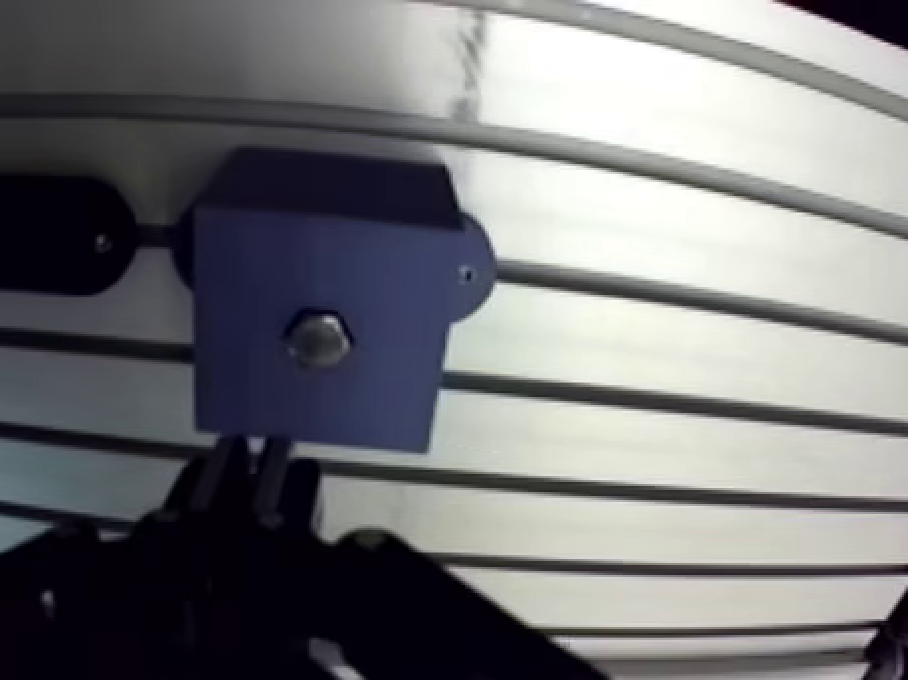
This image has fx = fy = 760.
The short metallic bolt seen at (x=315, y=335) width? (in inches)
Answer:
0.7 in
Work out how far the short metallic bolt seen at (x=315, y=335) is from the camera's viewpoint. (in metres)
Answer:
0.216 m
